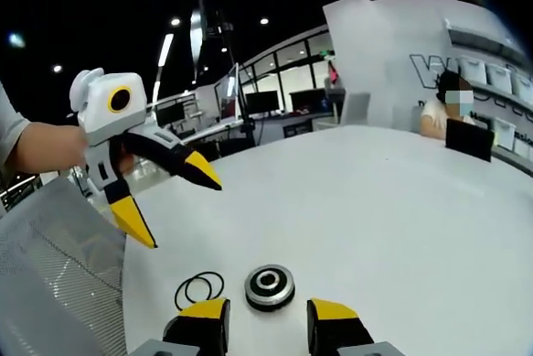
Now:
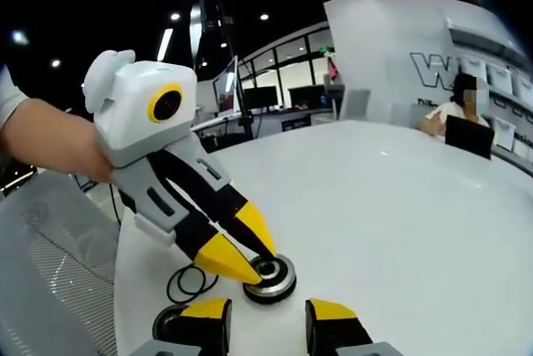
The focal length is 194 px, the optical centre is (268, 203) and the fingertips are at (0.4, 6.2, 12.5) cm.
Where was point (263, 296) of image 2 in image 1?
[264, 305]
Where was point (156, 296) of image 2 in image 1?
[165, 305]
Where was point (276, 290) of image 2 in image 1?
[276, 299]
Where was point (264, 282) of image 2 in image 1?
[265, 291]
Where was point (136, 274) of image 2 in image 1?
[144, 283]
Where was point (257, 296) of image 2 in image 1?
[258, 303]
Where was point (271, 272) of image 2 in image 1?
[271, 282]
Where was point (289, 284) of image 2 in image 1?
[288, 293]
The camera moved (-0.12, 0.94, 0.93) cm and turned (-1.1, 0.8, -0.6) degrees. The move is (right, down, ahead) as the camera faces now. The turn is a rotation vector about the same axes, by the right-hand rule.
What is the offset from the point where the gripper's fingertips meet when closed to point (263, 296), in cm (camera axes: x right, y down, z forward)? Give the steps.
Same point in image 1: (264, 305)
Lens distortion: small
With the camera's turn undone = (264, 305) rotated by (1.1, -0.8, 0.6) degrees = (260, 300)
Parallax in y = 300 - 296 = 4 px, too small to triangulate
Depth by eye ≈ 13.1 cm
Right of the camera ≈ -0.4 cm
Down from the camera ≈ 6.9 cm
From the fingertips = (right, down, depth) - fingertips = (-0.4, 6.9, 13.1) - (0.4, 6.2, 12.5) = (-0.8, 0.7, 0.6) cm
Between the fingers? maybe
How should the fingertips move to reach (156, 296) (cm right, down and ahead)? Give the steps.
Same point in image 1: (165, 305)
Lens distortion: too large to triangulate
Depth by eye ≈ 14.8 cm
Right of the camera ≈ -10.8 cm
Down from the camera ≈ 8.9 cm
From the fingertips = (right, down, depth) - fingertips = (-10.8, 8.9, 14.8) - (0.4, 6.2, 12.5) = (-11.2, 2.7, 2.3) cm
Between the fingers? no
